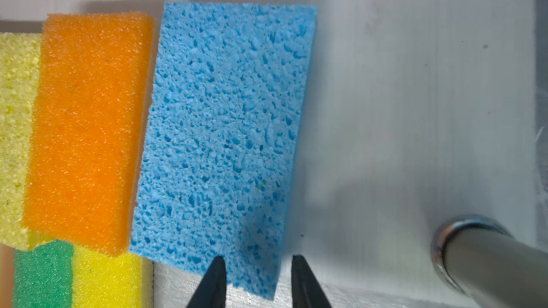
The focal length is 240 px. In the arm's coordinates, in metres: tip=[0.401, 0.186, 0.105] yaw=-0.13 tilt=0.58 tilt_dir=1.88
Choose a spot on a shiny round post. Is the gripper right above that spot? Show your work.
Shiny round post: pixel (513, 275)
Where the gripper would land: (262, 253)
Error right in the picture ≈ 0.082 m
Error up in the picture ≈ 0.009 m (measured in the arm's xy plane; from this camera angle, the point appears below the landing spot)
Picture right, in the arm's axes = (cos(yaw), sin(yaw)) = (cos(-0.13), sin(-0.13)) = (0.992, -0.130)
Picture up, in the arm's axes = (-sin(yaw), cos(yaw)) = (0.130, 0.992)
Move = error right × picture right + error up × picture up = 0.082 × (0.992, -0.130) + 0.009 × (0.130, 0.992) = (0.083, -0.002) m
New position = tip + move = (0.401, 0.186) + (0.083, -0.002) = (0.484, 0.184) m
Length of the move = √(0.083² + (-0.002)²) = 0.083 m
Lined up (within 0.02 m)? 0.083 ≥ 0.02, so no
